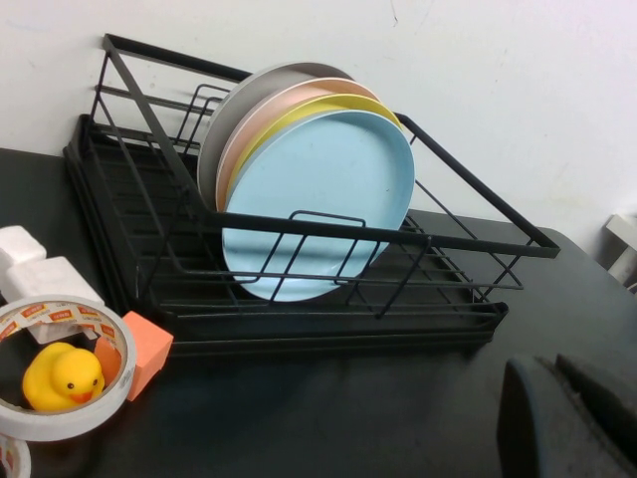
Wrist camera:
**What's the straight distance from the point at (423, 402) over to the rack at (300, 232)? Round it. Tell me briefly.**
About 21 cm.

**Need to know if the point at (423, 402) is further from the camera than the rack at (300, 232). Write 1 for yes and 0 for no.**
1

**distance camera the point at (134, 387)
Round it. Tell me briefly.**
It's roughly 39 cm from the lens.

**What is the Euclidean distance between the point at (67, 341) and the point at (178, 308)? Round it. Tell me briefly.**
That's roughly 8 cm.

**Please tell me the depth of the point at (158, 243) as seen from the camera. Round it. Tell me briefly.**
55 cm from the camera.

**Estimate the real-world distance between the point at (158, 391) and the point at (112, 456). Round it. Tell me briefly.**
~6 cm

